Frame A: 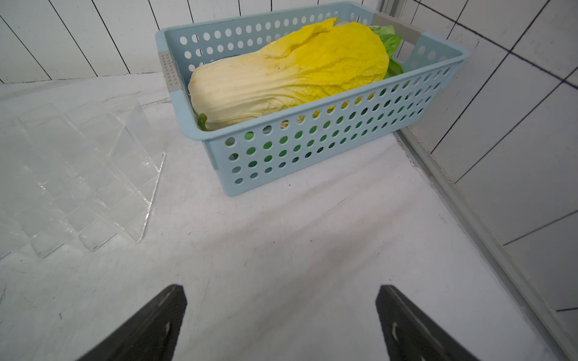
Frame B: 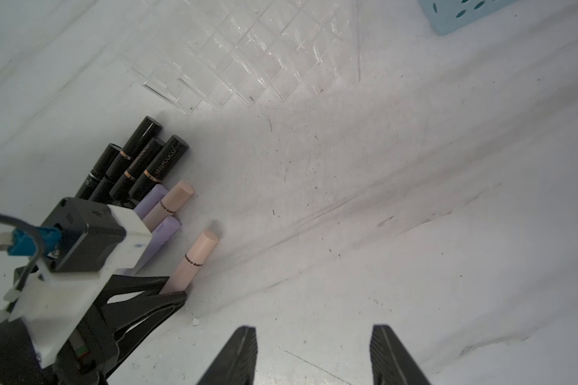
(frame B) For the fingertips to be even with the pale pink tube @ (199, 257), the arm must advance 146 millimetres.
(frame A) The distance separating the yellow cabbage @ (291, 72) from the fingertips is 188 millimetres.
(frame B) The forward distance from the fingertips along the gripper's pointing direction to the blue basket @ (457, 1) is 186 millimetres.
